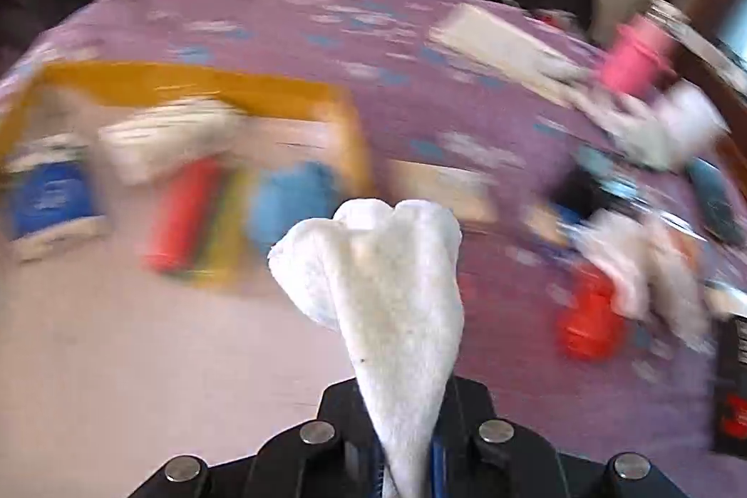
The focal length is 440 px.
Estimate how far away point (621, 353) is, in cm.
28.7
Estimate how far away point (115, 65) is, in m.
0.235
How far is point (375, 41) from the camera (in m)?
0.461
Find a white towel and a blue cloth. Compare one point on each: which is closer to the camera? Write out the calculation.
White towel: pixel (370, 271), depth ≈ 9.9 cm
Blue cloth: pixel (294, 194), depth ≈ 21.3 cm
Compare the depths: 9.9 < 21.3
Closer: white towel
